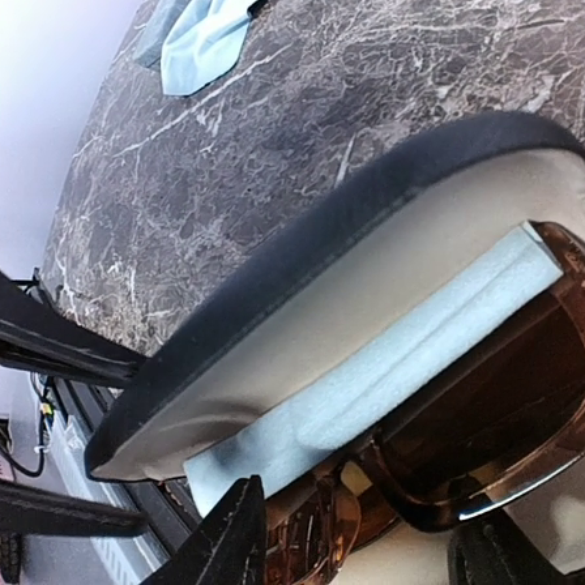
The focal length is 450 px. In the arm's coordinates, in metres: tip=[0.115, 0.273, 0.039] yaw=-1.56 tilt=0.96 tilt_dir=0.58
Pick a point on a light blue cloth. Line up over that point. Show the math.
Light blue cloth: pixel (331, 411)
Where the gripper would land: (356, 499)
Offset right in the image ≈ 0.006 m, after correcting for the viewing angle (in raw pixels, the point is left of the landing spot)
Offset up in the image ≈ 0.021 m
Image right, in the arm's axes = (cos(yaw), sin(yaw)) = (cos(-1.56), sin(-1.56)) = (0.011, -1.000)
Image up, in the arm's axes = (-sin(yaw), cos(yaw)) = (1.000, 0.011)
Move = offset right × image right + offset up × image up = 0.006 × (0.011, -1.000) + 0.021 × (1.000, 0.011) = (0.021, -0.006) m
Goal = tip + move = (0.115, 0.273) + (0.021, -0.006) = (0.136, 0.267) m
Length of the move = √(0.021² + (-0.006)²) = 0.022 m
Already lined up (within 0.02 m)? 0.022 ≥ 0.02, so no
